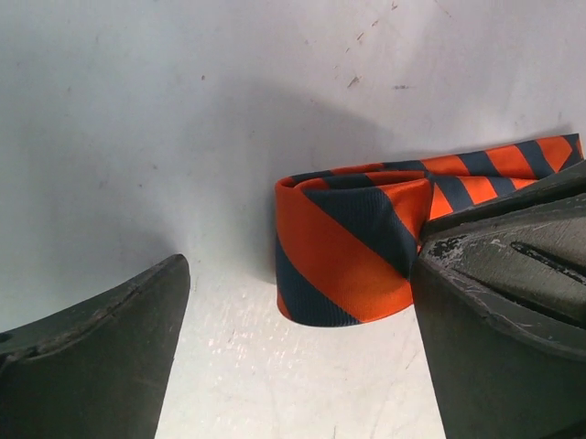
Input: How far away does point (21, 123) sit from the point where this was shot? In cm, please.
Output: 11.9
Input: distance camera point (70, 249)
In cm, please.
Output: 13.2
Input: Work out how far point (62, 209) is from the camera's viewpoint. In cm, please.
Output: 12.9
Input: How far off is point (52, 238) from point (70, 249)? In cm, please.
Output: 0.7
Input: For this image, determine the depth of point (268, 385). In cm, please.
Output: 18.9
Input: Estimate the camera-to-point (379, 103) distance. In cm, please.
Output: 19.5
